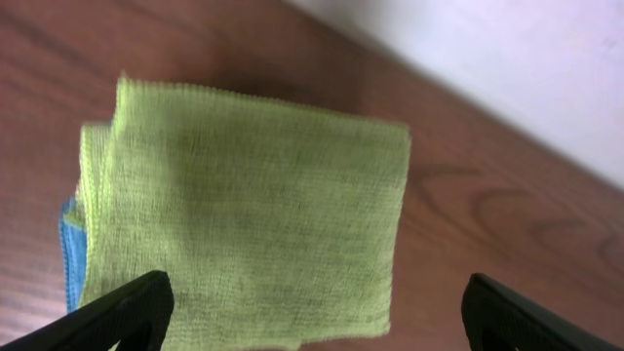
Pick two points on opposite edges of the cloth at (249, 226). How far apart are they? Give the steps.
Actual span ≈ 15.4 cm
Edge pixels: (80, 206), (392, 243)
Span in pixels = √((392 − 80)² + (243 − 206)²) = 314 px
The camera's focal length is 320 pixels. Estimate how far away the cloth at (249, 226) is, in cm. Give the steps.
Depth = focal length × actual span ÷ span in pixels = 320 × 15.4 ÷ 314 = 15.7 cm
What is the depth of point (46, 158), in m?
0.23
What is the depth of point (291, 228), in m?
0.16
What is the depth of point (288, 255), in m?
0.15
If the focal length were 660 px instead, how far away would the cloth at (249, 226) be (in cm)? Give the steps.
Depth = focal length × actual span ÷ span in pixels = 660 × 15.4 ÷ 314 = 32.4 cm
